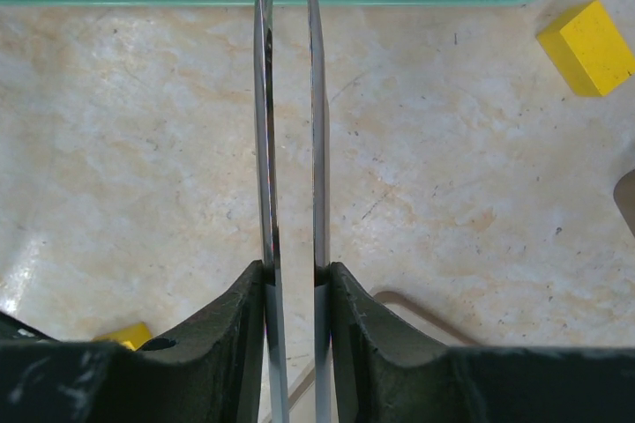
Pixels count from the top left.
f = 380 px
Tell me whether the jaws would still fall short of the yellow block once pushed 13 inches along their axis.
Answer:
No.
